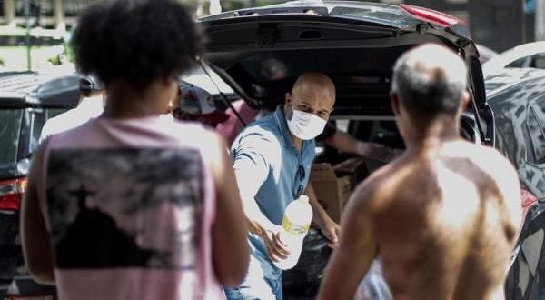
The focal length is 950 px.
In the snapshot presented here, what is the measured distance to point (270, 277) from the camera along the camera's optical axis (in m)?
4.02

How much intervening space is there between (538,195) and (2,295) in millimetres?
2644

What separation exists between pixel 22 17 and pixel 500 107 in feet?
41.6

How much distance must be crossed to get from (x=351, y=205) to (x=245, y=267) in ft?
1.10

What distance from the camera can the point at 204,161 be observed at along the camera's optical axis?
7.64 ft

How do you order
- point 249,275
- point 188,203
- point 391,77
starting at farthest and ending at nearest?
point 391,77, point 249,275, point 188,203

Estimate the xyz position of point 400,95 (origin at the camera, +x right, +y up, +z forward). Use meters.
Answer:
(0.34, 0.15, 2.55)

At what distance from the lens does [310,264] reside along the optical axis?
5664mm

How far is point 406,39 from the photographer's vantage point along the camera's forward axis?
414cm

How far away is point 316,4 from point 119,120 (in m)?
1.87

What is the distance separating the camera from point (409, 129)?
8.40 ft

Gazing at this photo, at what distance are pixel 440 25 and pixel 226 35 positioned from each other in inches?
44.7

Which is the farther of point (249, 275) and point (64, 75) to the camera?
point (64, 75)

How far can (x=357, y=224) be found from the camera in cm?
252

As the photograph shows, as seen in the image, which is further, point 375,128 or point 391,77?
point 375,128

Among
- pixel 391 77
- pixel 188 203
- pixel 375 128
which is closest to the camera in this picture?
pixel 188 203

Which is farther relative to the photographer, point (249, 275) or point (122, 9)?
point (249, 275)

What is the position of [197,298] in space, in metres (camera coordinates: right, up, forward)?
(-0.19, -0.37, 2.35)

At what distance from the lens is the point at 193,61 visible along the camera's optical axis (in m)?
2.52

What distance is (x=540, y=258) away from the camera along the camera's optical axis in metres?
4.65

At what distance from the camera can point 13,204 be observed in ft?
15.0

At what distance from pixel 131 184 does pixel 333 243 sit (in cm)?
235

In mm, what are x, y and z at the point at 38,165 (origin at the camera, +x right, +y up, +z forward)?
(-604, -41, 2447)
